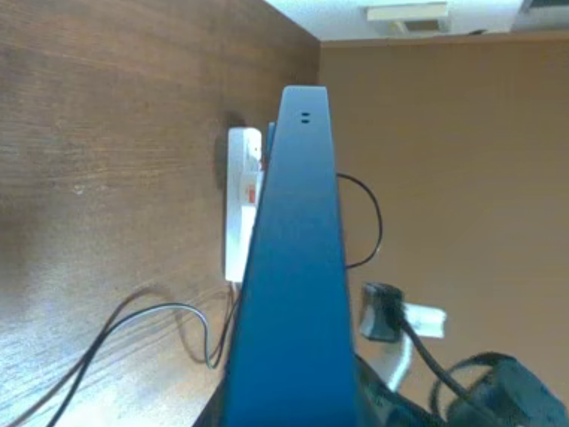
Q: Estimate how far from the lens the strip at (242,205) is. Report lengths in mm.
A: 642
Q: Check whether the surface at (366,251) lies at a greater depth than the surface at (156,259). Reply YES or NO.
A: YES
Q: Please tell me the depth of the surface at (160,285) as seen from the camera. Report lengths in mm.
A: 519
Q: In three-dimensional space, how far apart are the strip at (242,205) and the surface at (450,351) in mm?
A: 586
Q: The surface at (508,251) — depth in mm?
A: 910
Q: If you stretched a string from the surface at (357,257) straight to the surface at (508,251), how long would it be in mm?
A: 298
